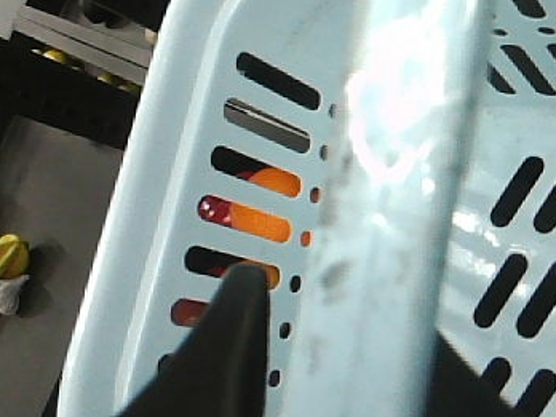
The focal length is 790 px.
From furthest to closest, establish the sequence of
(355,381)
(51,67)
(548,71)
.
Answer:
(51,67), (548,71), (355,381)

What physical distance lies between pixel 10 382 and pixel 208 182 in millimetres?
1068

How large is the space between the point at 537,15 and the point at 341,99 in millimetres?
184

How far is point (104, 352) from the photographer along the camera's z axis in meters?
0.255

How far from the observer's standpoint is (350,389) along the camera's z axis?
3.06 inches

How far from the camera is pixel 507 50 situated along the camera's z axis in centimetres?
27.7

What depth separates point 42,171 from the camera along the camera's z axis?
1.371 meters

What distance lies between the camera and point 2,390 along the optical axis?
48.84 inches

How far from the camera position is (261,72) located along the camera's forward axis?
273 millimetres

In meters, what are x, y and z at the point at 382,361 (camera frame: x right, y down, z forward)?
(0.010, 0.015, 0.078)

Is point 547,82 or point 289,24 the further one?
point 547,82

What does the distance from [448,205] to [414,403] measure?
2.0cm

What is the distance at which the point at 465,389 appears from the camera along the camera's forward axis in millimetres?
86

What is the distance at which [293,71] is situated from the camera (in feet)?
0.897

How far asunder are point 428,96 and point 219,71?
7.08 inches

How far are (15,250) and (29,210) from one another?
0.373 ft

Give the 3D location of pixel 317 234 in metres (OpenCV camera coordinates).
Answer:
(0.004, 0.003, 0.083)

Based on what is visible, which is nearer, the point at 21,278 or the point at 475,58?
the point at 475,58

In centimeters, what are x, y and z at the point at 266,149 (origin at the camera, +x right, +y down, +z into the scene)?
(-0.4, -2.1, 27.7)

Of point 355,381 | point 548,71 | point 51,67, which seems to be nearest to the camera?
point 355,381

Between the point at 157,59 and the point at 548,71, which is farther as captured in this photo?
the point at 548,71

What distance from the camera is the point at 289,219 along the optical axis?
0.293m
